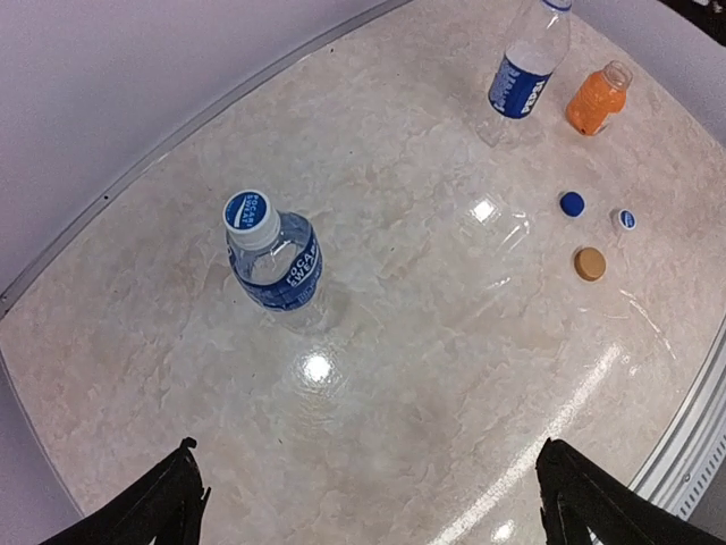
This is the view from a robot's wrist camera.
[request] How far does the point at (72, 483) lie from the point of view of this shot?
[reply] 0.347 m
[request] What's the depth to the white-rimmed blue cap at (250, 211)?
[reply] 0.217 m
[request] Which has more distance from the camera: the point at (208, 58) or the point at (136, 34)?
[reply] the point at (208, 58)
